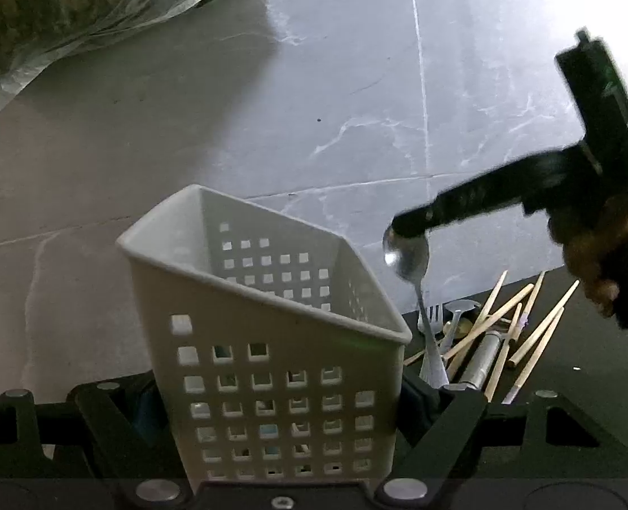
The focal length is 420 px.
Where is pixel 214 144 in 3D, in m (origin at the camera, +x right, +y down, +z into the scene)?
(-0.084, -0.095, 0.345)

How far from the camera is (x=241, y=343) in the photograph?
10.8 cm

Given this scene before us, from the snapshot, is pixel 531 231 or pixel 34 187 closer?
pixel 34 187

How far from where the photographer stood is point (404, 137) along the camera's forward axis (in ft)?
1.33

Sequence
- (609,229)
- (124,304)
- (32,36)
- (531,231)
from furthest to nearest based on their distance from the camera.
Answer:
(531,231)
(124,304)
(609,229)
(32,36)

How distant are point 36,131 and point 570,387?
497 millimetres

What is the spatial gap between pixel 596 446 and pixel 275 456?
0.09 m

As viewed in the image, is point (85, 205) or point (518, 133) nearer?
point (85, 205)

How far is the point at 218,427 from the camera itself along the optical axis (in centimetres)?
11.6

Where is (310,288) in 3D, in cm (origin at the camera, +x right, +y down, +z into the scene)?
(-0.2, 1.7, 21.7)

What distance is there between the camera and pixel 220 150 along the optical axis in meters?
0.35

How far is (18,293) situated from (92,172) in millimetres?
132

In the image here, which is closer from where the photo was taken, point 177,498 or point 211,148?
point 177,498

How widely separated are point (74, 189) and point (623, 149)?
0.39 m

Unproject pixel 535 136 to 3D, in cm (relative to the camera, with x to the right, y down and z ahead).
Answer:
(28.5, -15.2, 47.3)

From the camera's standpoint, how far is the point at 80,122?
0.30 m

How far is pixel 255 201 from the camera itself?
0.37 metres

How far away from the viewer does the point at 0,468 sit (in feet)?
0.18

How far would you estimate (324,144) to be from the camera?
378 millimetres

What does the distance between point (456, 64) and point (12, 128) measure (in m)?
0.44

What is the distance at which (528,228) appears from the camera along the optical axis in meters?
0.49

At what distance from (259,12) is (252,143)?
11.9 centimetres

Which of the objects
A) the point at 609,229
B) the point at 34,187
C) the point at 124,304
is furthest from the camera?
the point at 124,304
